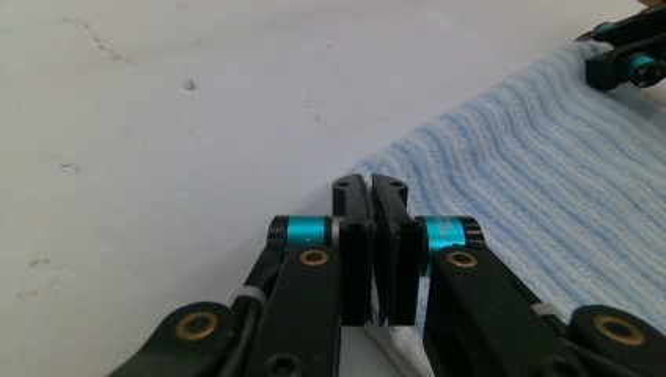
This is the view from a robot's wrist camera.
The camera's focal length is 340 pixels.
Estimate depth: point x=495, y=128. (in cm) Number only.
17.2
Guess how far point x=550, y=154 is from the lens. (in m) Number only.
0.179
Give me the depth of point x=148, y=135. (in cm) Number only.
13.3
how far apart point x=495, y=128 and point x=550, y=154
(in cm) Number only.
3.6
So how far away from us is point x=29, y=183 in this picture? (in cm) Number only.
11.1
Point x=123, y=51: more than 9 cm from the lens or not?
yes
